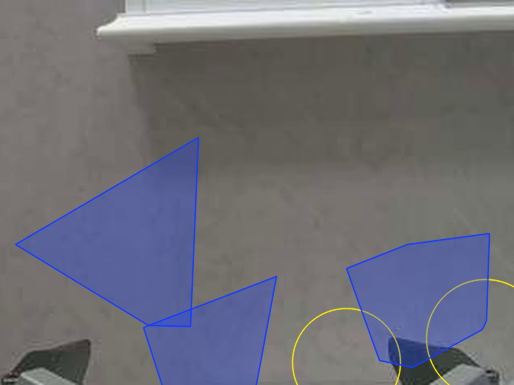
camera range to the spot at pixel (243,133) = 0.65 metres.
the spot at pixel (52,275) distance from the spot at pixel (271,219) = 0.24 metres.
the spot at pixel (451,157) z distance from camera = 0.66 metres.
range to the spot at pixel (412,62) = 0.65 metres.
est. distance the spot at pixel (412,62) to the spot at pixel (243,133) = 0.18 metres.
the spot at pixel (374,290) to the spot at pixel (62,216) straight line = 0.34 metres.
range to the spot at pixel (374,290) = 0.67 metres.
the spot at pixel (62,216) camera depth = 0.67 metres.
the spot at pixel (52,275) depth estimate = 0.67 metres.
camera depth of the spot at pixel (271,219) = 0.66 metres.
